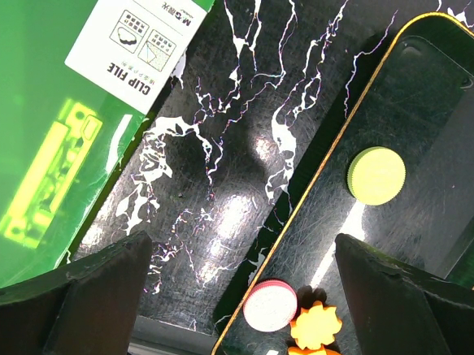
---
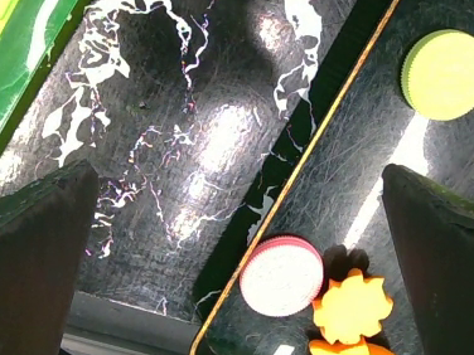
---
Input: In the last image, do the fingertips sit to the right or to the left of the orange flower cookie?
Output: Left.
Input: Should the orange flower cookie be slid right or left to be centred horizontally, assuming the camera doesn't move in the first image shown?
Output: Left.
